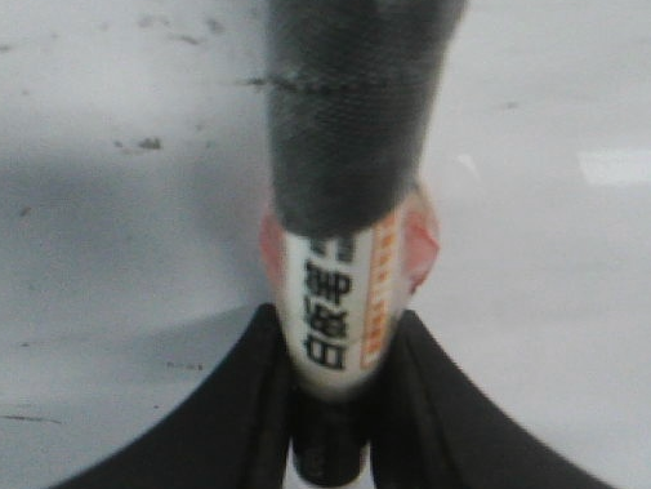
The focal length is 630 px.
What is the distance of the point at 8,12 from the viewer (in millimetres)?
85

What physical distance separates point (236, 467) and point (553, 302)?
0.273ft

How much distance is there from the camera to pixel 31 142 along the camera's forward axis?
101 mm

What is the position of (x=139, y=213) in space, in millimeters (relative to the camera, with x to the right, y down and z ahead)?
(-32, -5, 111)

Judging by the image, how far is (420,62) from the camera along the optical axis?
0.211 feet

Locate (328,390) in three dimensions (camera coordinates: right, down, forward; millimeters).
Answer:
(0, 23, 100)

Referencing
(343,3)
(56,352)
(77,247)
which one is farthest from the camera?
(56,352)

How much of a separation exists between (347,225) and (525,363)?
86 mm

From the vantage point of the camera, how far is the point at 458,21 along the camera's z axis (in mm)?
85

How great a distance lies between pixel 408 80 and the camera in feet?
0.208

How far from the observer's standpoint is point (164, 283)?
0.123 m

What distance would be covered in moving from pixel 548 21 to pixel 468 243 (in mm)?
43

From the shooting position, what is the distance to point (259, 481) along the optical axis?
7.5 centimetres

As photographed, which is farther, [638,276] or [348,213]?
[638,276]

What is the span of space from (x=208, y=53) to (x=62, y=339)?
0.248 ft

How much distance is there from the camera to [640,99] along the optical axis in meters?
0.096

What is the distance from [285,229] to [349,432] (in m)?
0.043

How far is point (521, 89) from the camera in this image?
95 millimetres

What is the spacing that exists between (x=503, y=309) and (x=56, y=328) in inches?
3.61

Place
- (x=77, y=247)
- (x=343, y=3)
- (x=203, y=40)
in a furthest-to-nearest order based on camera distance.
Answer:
1. (x=77, y=247)
2. (x=203, y=40)
3. (x=343, y=3)

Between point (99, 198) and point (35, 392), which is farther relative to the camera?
point (35, 392)

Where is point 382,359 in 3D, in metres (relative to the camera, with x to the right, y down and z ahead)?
(0.009, 0.018, 0.100)

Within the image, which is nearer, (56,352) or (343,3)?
(343,3)
